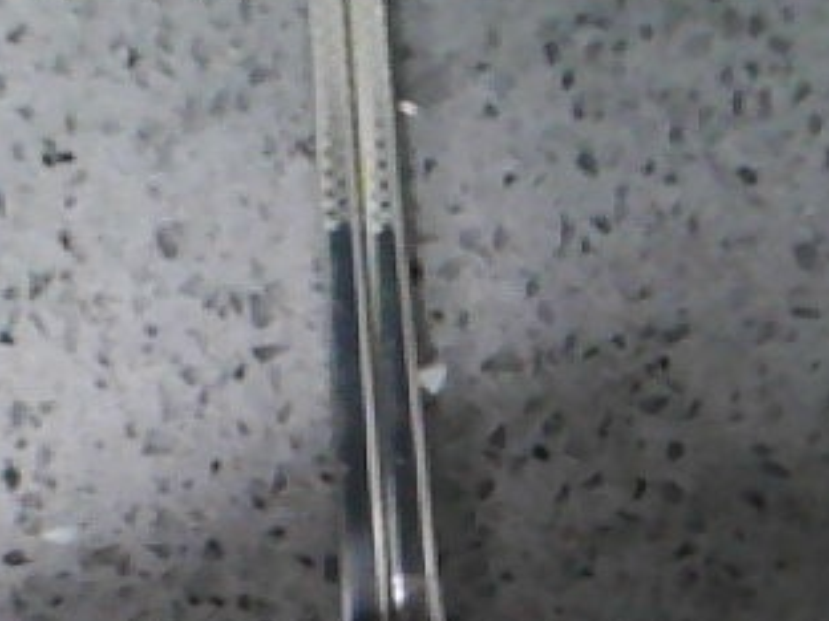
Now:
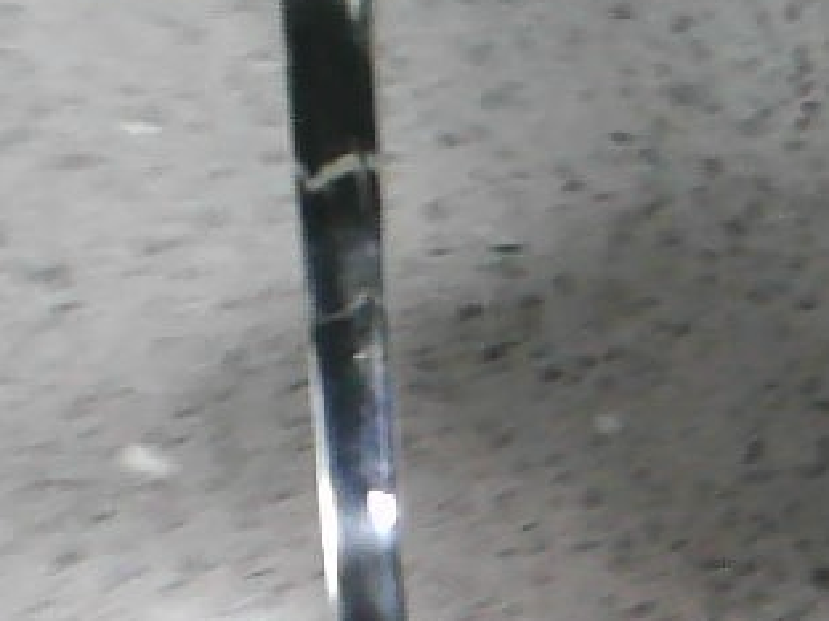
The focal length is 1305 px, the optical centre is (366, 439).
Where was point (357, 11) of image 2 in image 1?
moved
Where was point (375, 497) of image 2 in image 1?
moved
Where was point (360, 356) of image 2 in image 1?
moved
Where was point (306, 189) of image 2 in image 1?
moved
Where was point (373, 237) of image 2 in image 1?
moved
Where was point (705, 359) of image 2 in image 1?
out of view
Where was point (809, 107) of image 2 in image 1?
out of view
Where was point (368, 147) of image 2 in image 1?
moved
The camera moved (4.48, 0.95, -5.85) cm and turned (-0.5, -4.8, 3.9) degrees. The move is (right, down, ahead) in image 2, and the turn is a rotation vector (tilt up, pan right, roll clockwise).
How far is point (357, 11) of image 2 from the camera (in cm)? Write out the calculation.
Same point in image 1: it moved, so can't triangulate
Depth ≈ 8.3 cm
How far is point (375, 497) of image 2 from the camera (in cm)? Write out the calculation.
Same point in image 1: it moved, so can't triangulate
Depth ≈ 9.6 cm
